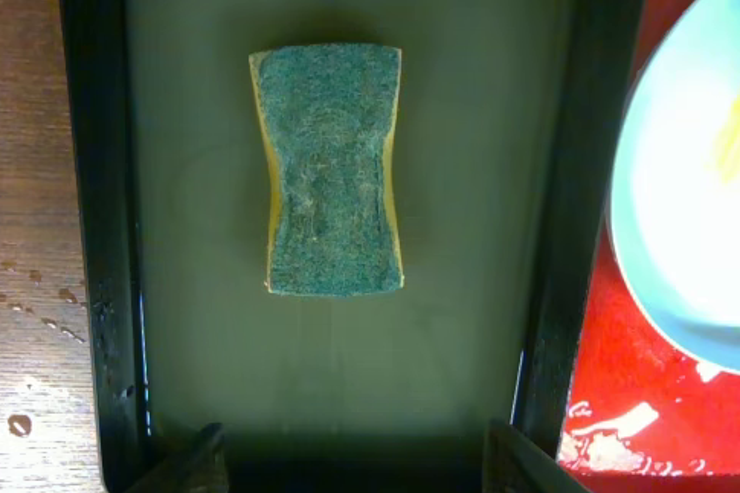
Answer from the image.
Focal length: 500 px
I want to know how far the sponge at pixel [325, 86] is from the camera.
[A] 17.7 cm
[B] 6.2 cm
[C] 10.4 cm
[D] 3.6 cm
[A]

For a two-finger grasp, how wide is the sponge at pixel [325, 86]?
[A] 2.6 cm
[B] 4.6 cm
[B]

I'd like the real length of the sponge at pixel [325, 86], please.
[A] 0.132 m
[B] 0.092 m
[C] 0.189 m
[B]

